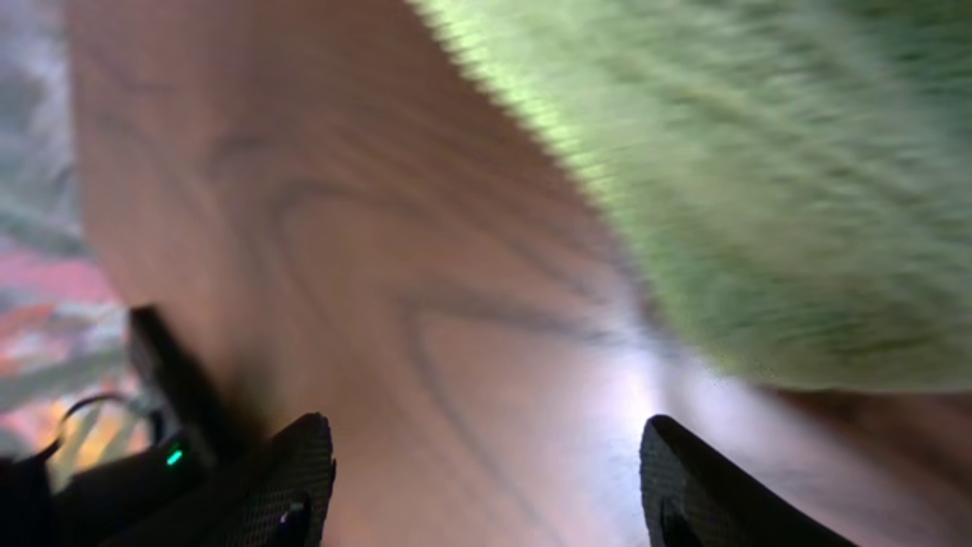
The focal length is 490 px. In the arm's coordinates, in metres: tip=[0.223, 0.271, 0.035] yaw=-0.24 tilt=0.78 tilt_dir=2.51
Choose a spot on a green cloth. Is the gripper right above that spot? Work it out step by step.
Green cloth: pixel (754, 122)
Going straight down, the gripper lands at: (605, 383)
Gap right in the image ~ 0.031 m
Gap up in the image ~ 0.064 m
Image right, in the arm's axes = (cos(yaw), sin(yaw)) = (cos(-0.24), sin(-0.24)) = (0.971, -0.238)
Image up, in the arm's axes = (-sin(yaw), cos(yaw)) = (0.238, 0.971)
Move = gap right * image right + gap up * image up = 0.031 * (0.971, -0.238) + 0.064 * (0.238, 0.971) = (0.045, 0.055) m
Goal = tip + move = (0.223, 0.271) + (0.045, 0.055) = (0.268, 0.326) m
Length of the move = sqrt(0.045**2 + 0.055**2) = 0.071 m
Lined up (within 0.02 m)? 0.071 >= 0.02, so no
